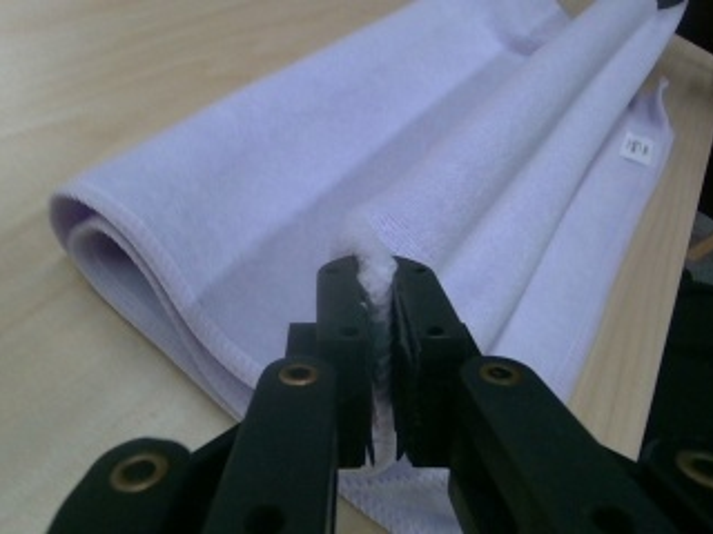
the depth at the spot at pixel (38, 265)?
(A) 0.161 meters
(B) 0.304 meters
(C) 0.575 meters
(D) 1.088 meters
(A)
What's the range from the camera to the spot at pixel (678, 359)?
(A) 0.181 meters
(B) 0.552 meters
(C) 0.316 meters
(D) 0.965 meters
(C)
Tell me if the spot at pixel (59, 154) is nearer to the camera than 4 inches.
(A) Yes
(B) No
(B)
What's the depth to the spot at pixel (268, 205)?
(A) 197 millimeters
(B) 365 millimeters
(A)
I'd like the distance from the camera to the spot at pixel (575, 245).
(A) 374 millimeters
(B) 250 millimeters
(B)
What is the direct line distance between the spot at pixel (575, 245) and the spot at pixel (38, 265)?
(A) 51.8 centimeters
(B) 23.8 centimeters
(B)
